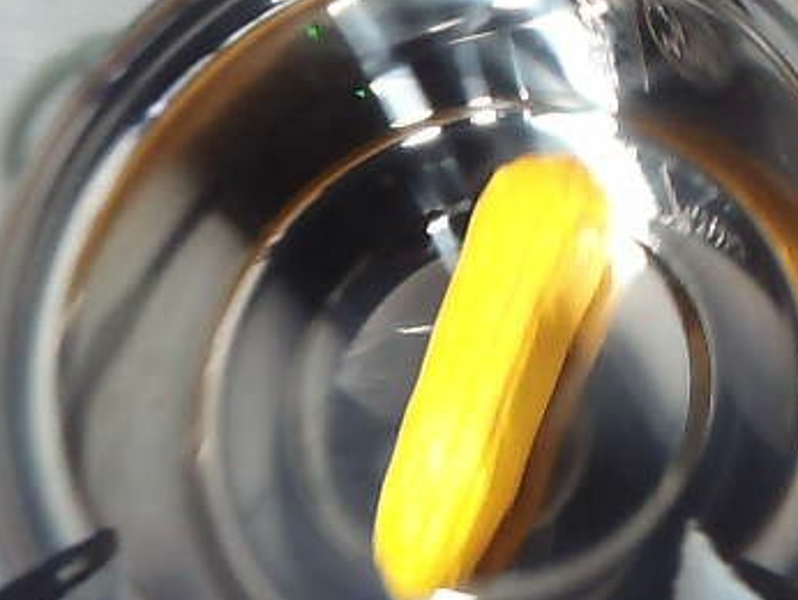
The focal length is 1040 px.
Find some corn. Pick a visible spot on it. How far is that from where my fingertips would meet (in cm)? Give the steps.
Where the fingertips would meet: at (403, 555), depth ~ 13.4 cm
Corn: at (531, 275), depth ~ 28.8 cm
Ahead = object depth - fingertip depth = 28.8 - 13.4 = 15.4 cm
Right of the fingertips ~ 3.6 cm
Down from the fingertips ~ -4.8 cm
Distance = sqrt(ahead**2 + right**2 + down**2) = sqrt(15.4**2 + 3.6**2 + (-4.8)**2) = 16.5 cm
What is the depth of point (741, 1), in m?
0.263
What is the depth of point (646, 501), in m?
0.310
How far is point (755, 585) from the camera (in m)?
0.113
